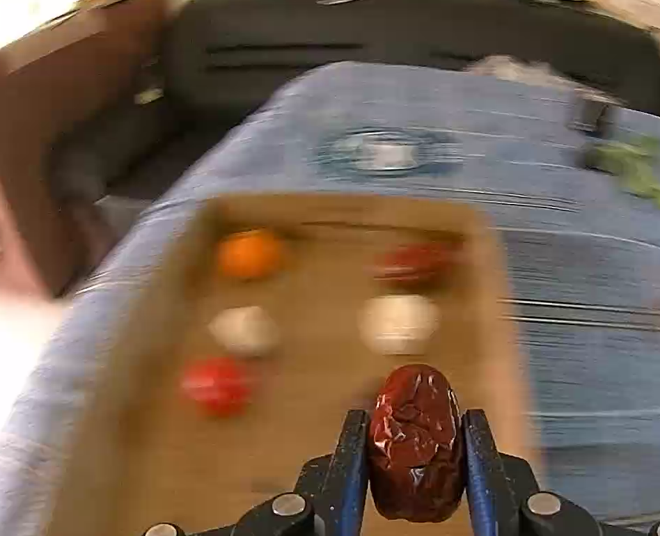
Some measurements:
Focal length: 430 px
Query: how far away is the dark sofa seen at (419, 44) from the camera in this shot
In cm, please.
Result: 118.7 centimeters
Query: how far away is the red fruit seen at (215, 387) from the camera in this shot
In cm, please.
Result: 19.6 centimeters
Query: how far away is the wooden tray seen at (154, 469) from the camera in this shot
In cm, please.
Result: 18.7 centimeters
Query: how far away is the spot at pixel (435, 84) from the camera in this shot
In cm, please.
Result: 59.9 centimeters
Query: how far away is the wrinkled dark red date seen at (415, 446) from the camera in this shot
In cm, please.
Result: 9.3 centimeters
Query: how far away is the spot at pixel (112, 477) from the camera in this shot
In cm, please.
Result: 18.2 centimeters
